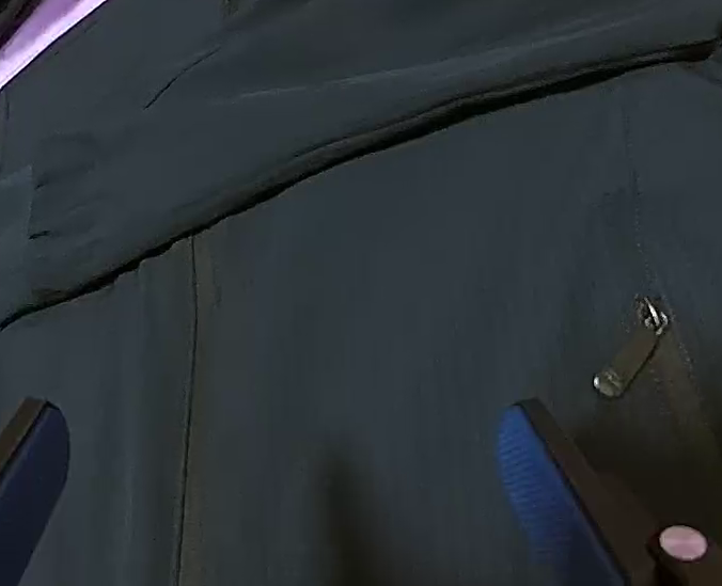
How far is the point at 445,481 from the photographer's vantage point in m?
0.17

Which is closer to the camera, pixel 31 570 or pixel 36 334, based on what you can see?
pixel 31 570

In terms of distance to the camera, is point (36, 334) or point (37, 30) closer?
point (36, 334)

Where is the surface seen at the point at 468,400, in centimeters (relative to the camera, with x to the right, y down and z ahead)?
(3.0, 3.0, 18.2)

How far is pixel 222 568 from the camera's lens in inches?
7.45

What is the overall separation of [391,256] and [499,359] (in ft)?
0.18

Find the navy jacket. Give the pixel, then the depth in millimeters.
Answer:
[398,286], 213 millimeters

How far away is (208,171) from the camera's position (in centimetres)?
26.1

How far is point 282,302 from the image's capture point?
234mm

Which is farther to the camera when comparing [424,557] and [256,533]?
[256,533]

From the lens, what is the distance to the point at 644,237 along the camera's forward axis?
0.18 meters

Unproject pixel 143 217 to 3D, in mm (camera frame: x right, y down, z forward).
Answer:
(-93, -32, 271)

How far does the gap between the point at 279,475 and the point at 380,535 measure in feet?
0.13

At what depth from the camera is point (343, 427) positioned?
0.645 feet

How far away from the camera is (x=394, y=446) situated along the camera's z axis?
185 millimetres

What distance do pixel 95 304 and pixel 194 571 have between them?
14.4cm

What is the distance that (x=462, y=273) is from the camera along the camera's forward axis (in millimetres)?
204

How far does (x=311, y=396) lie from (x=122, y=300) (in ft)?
0.39
